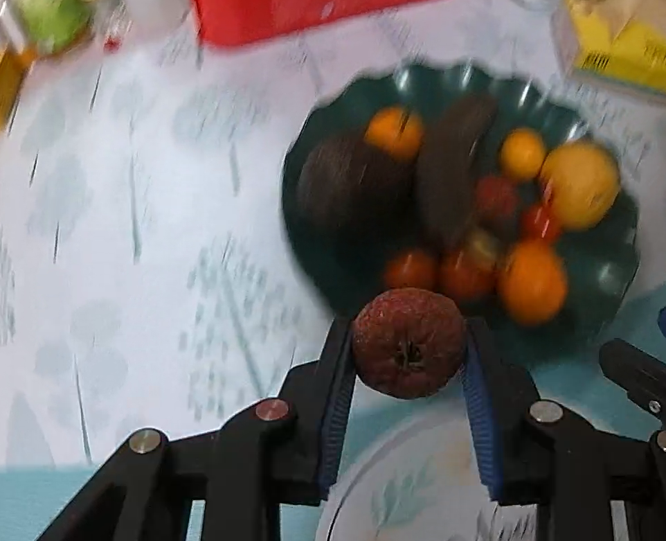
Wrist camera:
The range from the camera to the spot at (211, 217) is 28cm.
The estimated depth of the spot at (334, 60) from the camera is 34cm.
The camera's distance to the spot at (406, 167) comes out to 24cm.
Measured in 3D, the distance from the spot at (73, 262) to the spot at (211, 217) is 12cm.
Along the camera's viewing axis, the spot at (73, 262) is 27cm out.
